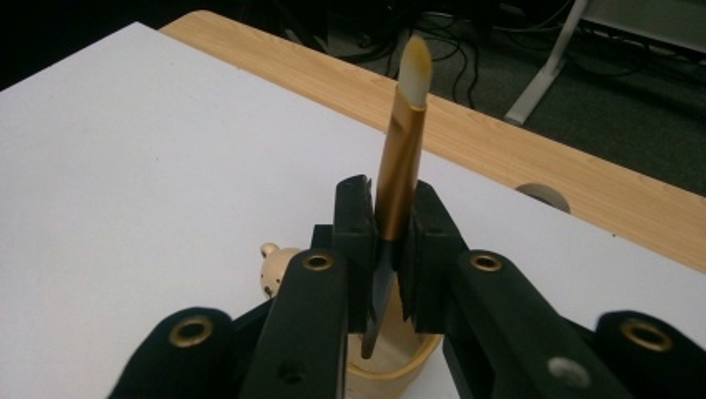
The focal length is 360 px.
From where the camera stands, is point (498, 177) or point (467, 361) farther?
point (498, 177)

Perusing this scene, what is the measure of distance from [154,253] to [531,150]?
345mm

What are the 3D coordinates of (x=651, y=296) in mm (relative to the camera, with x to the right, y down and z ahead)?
(200, 64, 238)

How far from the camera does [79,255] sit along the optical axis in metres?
0.276

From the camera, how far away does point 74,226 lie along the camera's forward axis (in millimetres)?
292

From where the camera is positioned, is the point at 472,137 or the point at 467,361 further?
the point at 472,137

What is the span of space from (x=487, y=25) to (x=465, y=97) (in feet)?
1.412

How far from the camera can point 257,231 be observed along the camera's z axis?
0.927 feet

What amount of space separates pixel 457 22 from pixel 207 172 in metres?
1.793

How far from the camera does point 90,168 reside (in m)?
0.330

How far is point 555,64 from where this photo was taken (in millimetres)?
1408

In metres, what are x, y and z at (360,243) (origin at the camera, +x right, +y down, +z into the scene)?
(0.002, 0.010, 0.080)

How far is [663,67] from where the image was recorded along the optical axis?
1.512 m

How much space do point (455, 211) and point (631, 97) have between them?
1.576 meters

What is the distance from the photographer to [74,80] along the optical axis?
412 mm

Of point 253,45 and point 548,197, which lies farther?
point 253,45

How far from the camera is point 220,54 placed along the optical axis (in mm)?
466
